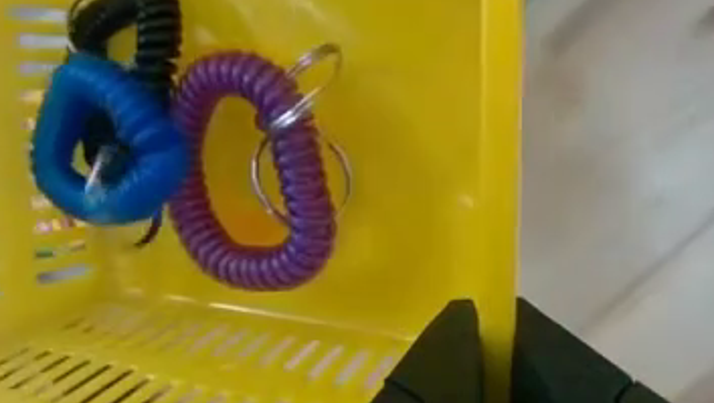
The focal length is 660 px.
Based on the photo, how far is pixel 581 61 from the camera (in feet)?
1.018

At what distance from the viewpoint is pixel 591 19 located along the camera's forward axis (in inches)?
12.09

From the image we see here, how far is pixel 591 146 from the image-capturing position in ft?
1.027

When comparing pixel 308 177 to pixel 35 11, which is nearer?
pixel 308 177

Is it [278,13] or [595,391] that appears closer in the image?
[595,391]

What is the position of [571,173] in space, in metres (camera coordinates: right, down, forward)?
(0.107, -0.014, 0.317)

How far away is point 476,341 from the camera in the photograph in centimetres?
8.6

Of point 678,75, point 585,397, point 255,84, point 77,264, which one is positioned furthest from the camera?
point 678,75

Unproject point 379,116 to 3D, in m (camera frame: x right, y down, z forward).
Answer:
(0.006, -0.022, 0.174)

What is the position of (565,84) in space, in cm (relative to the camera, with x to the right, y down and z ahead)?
(10.3, -5.8, 31.4)

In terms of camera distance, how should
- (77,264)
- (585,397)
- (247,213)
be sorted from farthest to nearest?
(77,264), (247,213), (585,397)

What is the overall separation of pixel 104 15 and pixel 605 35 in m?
0.227

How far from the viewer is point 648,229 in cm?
30.9

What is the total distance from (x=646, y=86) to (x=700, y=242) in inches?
3.18

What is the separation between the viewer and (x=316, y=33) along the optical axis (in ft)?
0.567

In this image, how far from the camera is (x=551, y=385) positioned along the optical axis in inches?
2.84

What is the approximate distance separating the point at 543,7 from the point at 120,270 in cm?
22.4

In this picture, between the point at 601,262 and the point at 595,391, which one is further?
the point at 601,262

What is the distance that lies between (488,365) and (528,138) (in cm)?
24.7

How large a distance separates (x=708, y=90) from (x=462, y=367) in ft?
0.912

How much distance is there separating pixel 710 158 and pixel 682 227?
0.036m

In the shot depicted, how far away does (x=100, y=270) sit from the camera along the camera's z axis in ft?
0.708

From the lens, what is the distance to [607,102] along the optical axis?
1.013 feet
